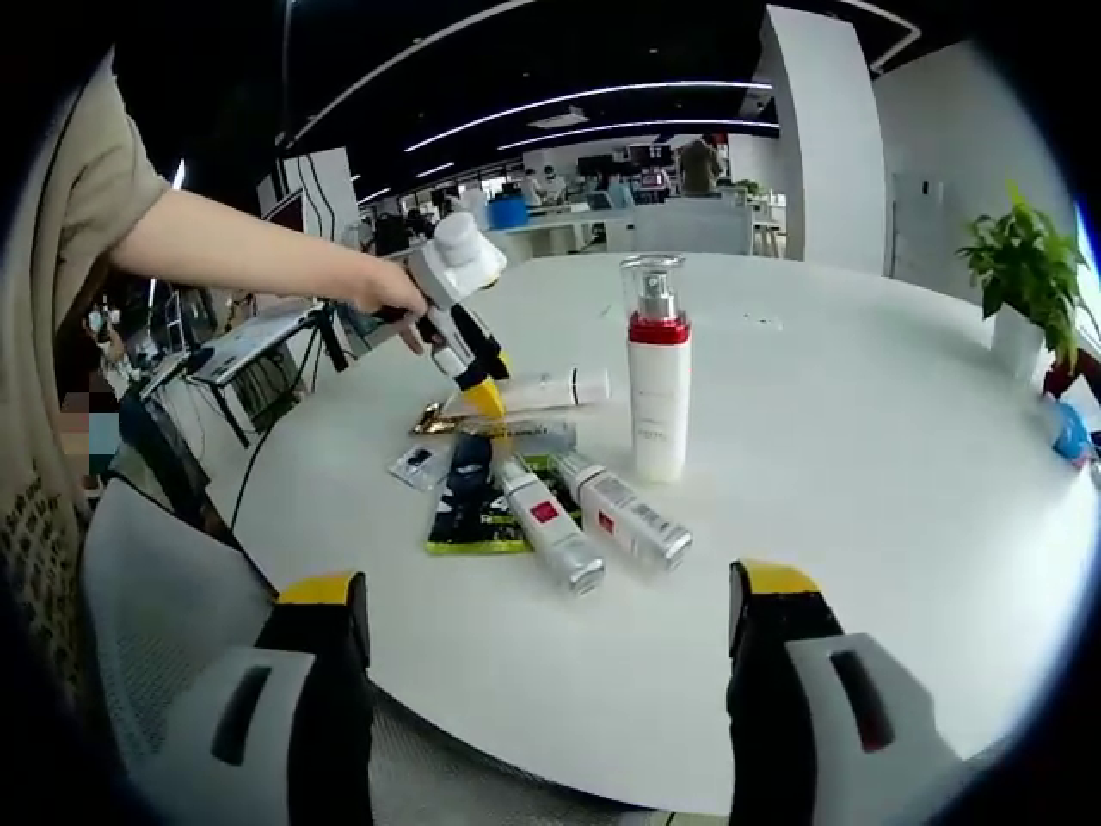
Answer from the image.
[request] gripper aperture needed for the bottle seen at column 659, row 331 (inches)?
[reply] 1.5 in
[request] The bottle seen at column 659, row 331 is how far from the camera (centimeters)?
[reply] 20.3 cm
